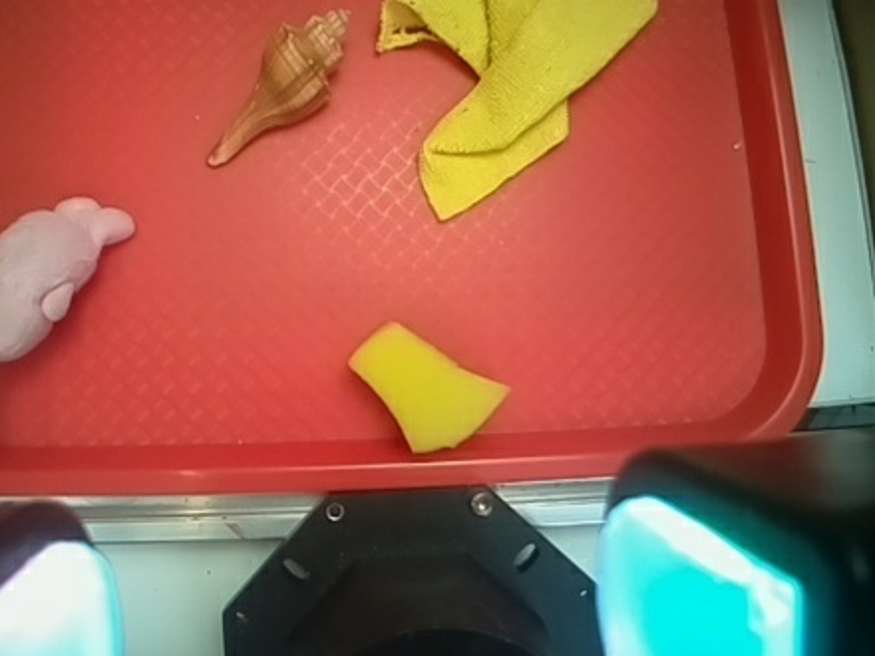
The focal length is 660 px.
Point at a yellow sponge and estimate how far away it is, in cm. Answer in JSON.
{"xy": [426, 384], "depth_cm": 26.9}
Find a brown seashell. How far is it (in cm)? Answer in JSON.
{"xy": [287, 84], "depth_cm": 29.1}
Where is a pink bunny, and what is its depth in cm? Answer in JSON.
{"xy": [24, 295], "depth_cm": 26.0}
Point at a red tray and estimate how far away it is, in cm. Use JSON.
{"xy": [734, 354], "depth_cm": 31.1}
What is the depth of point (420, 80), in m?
0.314
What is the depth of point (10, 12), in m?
0.308
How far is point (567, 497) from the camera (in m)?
0.295
